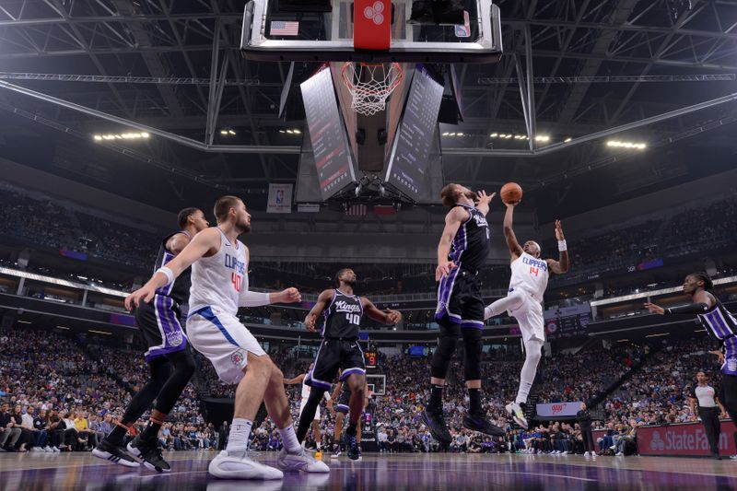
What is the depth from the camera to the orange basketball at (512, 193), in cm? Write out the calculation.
Edges: (499, 193), (522, 193)
True size across the view ≈ 26.2 cm
Size in pixels = 522 - 499 = 23 px
Focal length ≈ 500 px
Distance from the camera = focal length · true size / size in pixels = 500 · 26.2 / 23 = 569.6 cm
